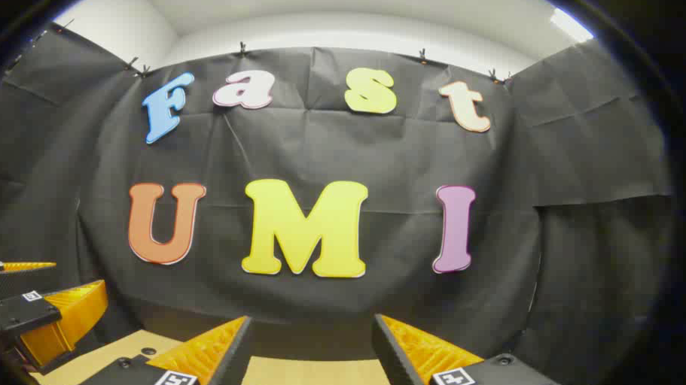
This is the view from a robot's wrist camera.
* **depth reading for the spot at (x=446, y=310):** 0.589 m
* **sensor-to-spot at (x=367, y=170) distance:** 0.631 m
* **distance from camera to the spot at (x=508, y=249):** 0.631 m
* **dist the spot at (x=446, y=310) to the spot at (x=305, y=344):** 0.430 m
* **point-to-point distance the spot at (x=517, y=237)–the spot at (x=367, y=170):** 0.563 m
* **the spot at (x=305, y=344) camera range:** 0.557 m
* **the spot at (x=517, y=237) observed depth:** 0.642 m
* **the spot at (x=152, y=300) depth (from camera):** 0.481 m
